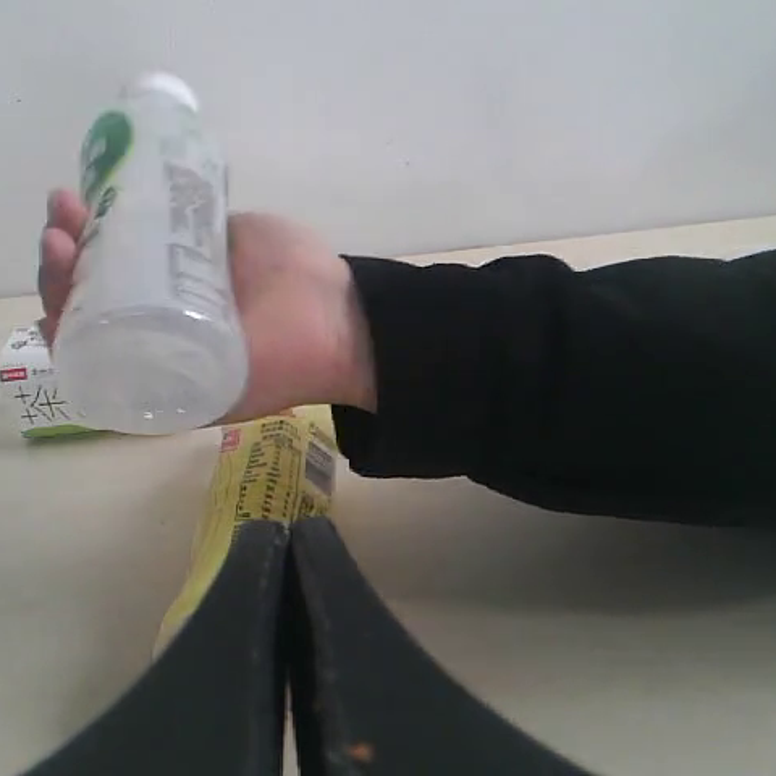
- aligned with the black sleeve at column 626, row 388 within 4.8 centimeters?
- No
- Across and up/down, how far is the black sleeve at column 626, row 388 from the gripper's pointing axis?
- Right 11.7 centimeters / down 2.9 centimeters
